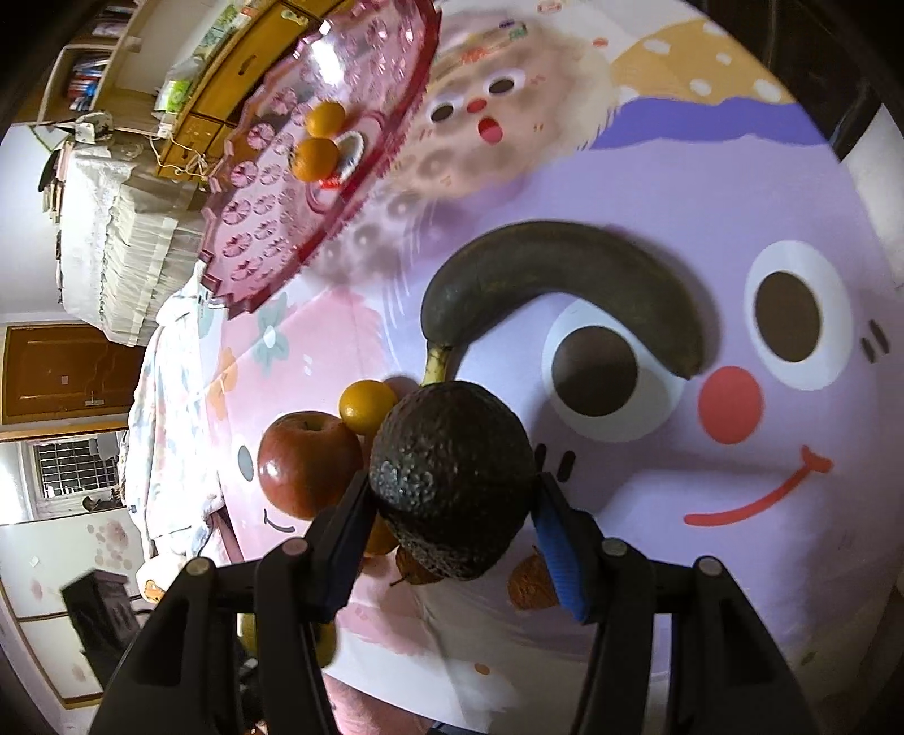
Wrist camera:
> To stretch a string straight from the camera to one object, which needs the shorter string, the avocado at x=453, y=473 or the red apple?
the avocado
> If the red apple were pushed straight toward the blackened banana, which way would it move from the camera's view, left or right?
right
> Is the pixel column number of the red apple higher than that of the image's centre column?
no
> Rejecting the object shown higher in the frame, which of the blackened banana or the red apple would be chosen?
the red apple
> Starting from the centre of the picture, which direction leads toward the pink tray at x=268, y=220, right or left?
left
